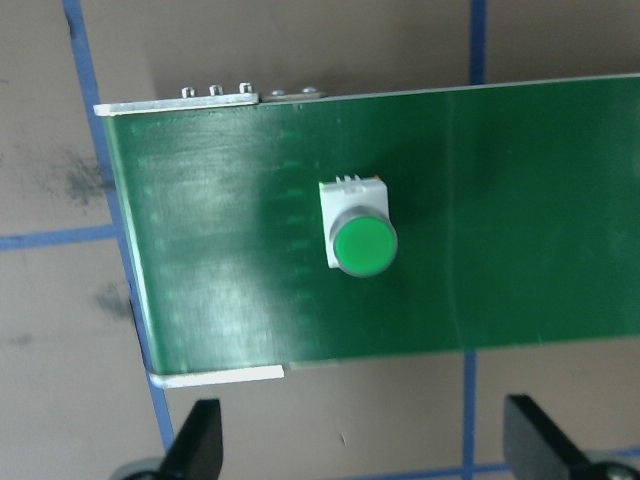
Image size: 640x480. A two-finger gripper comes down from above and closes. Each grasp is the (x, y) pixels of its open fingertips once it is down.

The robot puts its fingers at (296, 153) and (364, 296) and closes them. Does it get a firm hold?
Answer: Yes

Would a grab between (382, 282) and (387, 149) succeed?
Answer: Yes

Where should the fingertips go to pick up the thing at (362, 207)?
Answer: [[302, 222], [407, 216]]

